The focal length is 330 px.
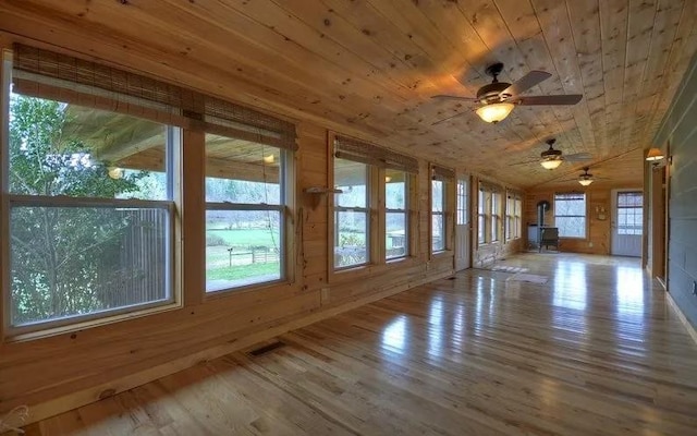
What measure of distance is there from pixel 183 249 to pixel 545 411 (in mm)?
2563

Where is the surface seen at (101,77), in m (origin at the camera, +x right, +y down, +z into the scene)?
(-1.52, -0.86, 2.06)

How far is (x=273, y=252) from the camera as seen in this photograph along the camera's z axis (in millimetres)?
3268

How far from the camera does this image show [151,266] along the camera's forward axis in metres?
2.42

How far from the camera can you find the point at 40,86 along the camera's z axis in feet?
6.06

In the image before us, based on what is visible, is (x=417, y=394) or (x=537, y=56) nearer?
(x=417, y=394)

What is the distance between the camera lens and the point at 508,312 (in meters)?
3.86

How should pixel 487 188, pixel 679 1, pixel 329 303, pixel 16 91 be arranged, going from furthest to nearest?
pixel 487 188 > pixel 329 303 > pixel 679 1 > pixel 16 91

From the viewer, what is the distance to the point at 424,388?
7.07 ft

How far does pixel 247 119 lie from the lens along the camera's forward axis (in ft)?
9.37

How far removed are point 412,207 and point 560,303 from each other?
90.5 inches

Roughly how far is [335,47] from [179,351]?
8.08 feet

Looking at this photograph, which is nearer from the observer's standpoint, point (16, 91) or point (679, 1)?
point (16, 91)

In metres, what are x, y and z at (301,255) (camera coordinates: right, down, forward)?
(-0.48, 0.38, 3.36)

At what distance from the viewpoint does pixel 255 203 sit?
3092 millimetres

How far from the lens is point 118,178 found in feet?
7.43

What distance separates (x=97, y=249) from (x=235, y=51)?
1574 mm

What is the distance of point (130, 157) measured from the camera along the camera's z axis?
233cm

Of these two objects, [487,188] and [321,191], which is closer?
[321,191]

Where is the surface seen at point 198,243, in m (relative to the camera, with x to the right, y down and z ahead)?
(-1.16, 0.20, 2.59)

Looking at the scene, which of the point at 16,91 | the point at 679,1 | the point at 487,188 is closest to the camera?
the point at 16,91

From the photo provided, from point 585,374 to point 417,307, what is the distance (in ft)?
6.31

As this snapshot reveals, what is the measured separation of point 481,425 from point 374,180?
3117 mm
